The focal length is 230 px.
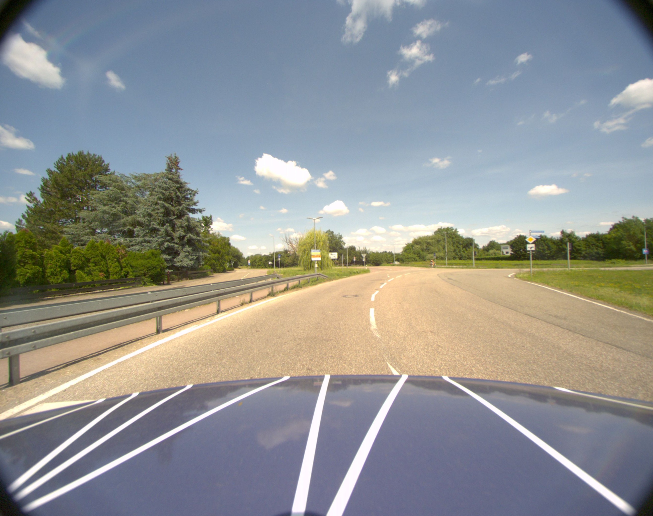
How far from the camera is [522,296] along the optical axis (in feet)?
31.7

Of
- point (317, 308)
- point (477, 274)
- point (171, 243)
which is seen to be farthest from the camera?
point (171, 243)

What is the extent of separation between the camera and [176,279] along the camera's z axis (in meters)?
24.5

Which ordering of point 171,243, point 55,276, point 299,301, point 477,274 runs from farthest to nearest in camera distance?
point 171,243 → point 477,274 → point 55,276 → point 299,301

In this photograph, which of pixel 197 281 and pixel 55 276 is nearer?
pixel 55 276

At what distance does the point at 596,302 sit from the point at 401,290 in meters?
7.07

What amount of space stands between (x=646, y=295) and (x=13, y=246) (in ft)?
83.1

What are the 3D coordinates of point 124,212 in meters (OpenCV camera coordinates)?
(-25.00, -5.92, 28.26)

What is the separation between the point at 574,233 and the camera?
69938 mm

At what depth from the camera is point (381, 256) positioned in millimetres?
69459

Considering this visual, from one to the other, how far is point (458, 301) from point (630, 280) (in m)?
16.9

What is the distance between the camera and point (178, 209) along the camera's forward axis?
25177 mm

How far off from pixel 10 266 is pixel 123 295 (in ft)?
13.4

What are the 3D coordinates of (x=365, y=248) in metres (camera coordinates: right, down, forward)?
(11.96, -3.98, 73.43)

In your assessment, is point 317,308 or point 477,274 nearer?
point 317,308

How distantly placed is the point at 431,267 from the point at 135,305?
145 ft

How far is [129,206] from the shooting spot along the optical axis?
27997 millimetres

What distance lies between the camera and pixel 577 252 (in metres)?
68.9

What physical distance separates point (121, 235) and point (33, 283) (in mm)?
23730

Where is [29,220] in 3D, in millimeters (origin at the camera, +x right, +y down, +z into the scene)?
(-34023, -4524, 26163)

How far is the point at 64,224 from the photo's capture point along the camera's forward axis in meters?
28.9

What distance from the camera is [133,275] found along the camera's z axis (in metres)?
15.0

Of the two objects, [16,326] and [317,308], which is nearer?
[16,326]
